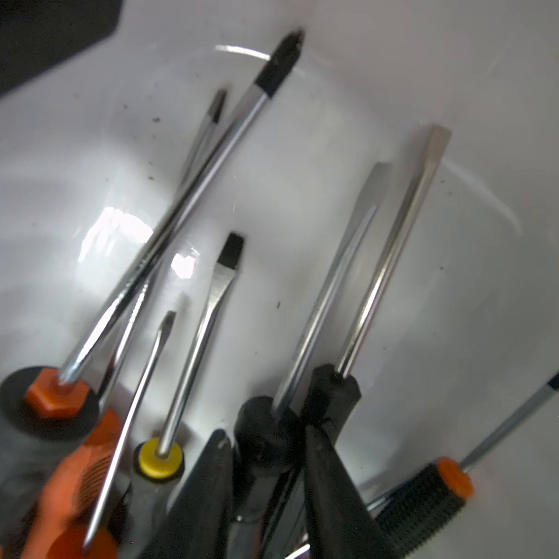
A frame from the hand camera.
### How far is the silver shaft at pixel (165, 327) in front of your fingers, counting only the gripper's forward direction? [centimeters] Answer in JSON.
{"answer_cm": 3.8}

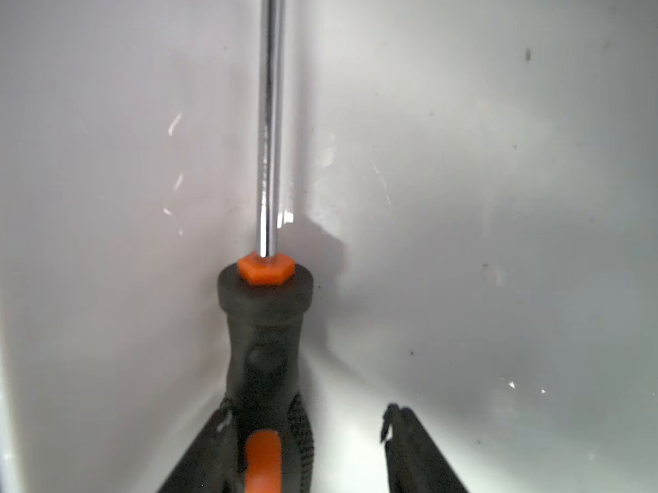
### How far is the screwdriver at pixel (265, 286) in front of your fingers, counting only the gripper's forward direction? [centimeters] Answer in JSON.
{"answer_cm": 1.5}

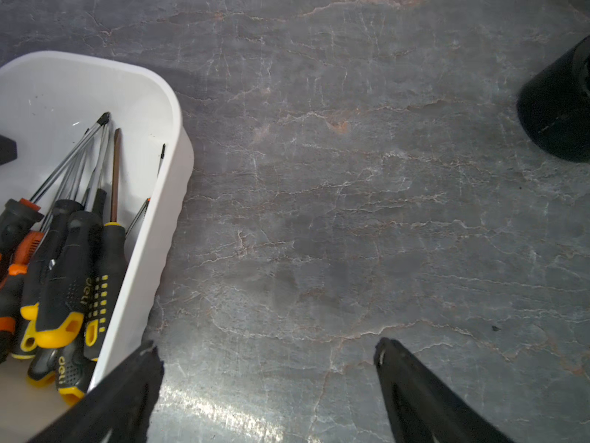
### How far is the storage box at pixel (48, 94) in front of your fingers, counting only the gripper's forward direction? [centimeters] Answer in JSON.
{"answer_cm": 16.2}

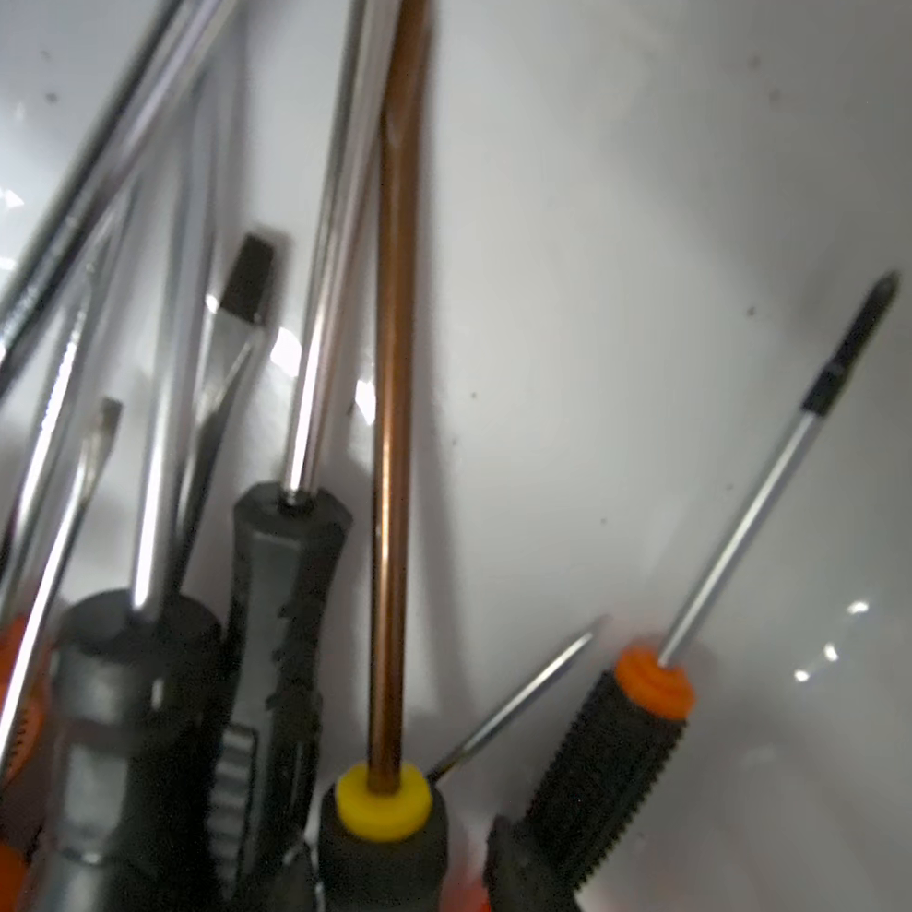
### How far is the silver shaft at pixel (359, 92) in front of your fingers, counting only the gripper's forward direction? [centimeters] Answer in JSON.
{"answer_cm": 1.6}

